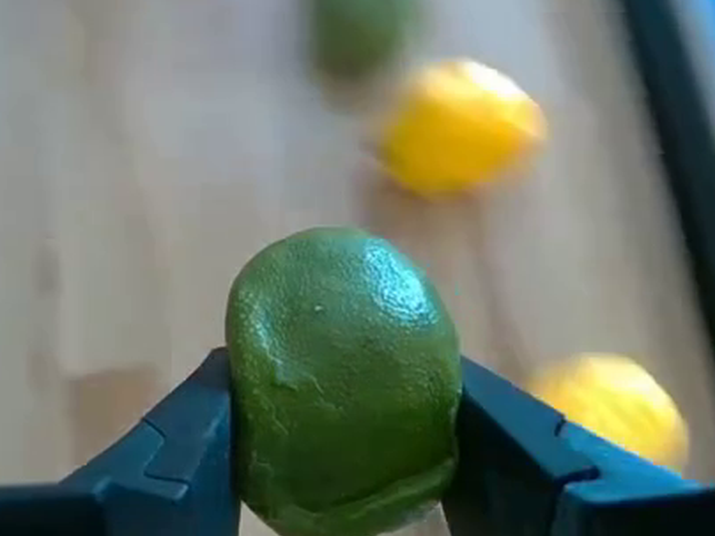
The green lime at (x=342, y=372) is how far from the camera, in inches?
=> 3.3in.
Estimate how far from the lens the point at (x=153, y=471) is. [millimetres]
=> The camera is 59mm from the point at (x=153, y=471).
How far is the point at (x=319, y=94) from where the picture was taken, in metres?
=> It's about 0.265m away.
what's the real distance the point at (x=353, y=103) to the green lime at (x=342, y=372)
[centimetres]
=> The distance is about 20.5cm.
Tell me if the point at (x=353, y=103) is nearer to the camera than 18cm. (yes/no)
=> no
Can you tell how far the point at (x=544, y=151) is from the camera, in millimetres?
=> Somewhere near 276mm.
